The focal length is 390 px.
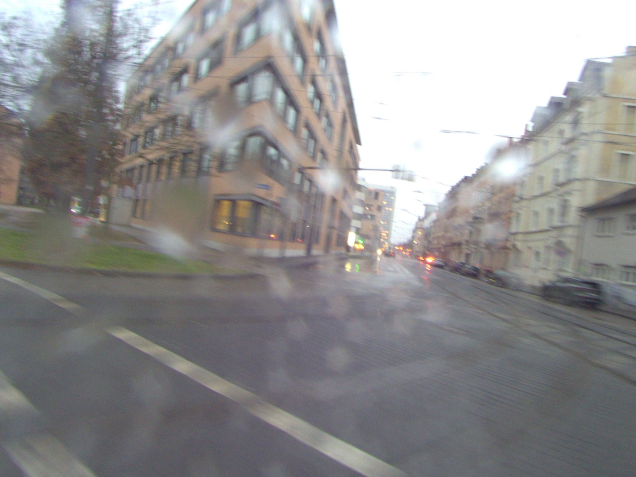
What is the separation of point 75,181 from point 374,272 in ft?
59.8

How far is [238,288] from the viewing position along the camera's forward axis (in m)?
10.8

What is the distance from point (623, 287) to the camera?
22.9 metres

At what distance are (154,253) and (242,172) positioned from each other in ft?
24.2

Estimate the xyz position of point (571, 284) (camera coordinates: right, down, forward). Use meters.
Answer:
(14.61, 2.54, 21.62)

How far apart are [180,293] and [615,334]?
1281 cm

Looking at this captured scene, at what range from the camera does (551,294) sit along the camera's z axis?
23.7 m

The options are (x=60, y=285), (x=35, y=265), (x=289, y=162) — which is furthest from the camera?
(x=289, y=162)

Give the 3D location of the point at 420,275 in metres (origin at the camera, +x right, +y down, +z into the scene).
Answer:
(8.17, 2.83, 30.58)

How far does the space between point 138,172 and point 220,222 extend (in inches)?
955

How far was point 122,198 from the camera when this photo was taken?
146 ft

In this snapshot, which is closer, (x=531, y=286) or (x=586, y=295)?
(x=586, y=295)

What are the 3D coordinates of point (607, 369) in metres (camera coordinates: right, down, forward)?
(5.21, 2.25, 6.65)

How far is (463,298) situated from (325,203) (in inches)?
1145

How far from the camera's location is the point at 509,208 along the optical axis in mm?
47666

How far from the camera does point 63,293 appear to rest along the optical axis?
23.5 feet

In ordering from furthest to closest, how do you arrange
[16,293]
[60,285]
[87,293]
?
1. [60,285]
2. [87,293]
3. [16,293]

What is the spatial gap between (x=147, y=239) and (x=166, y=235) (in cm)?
692

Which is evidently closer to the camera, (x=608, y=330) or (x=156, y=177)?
(x=608, y=330)

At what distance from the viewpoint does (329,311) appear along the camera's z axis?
8810 mm

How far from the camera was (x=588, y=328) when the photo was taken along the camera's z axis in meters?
12.2

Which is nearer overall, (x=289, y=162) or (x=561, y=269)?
(x=289, y=162)

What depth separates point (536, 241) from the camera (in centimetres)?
3744
